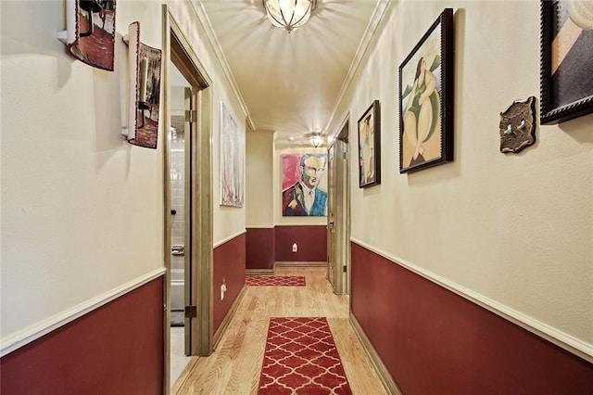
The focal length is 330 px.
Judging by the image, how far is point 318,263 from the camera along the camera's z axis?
6512 mm

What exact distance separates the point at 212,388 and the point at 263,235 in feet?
12.0

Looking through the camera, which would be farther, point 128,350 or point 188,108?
point 188,108

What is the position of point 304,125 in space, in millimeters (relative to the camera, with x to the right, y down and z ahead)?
(128, -1168, 5375)

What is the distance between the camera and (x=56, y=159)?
90cm

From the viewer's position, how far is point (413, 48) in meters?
1.66

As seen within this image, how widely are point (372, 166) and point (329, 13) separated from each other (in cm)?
110

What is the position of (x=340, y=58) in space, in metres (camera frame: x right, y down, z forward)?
(0.39, -1.24, 2.96)

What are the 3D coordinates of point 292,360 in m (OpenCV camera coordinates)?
(-0.03, 1.23, 2.51)

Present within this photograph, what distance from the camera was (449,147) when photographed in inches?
51.4

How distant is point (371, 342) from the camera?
254cm

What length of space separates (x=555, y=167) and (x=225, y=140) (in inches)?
109

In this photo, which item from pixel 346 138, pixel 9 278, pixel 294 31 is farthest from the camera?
pixel 346 138

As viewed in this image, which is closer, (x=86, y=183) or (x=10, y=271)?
(x=10, y=271)

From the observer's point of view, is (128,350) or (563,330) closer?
(563,330)

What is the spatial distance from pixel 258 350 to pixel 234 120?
2.44 m

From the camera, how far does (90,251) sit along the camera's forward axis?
1.05 meters

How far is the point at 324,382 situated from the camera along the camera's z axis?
219 centimetres

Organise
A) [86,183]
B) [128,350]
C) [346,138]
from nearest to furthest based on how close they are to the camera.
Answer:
[86,183] < [128,350] < [346,138]

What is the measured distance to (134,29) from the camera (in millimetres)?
1190

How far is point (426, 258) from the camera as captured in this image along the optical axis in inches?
60.7

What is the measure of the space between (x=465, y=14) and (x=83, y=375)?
1787mm

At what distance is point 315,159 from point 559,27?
5.85 m
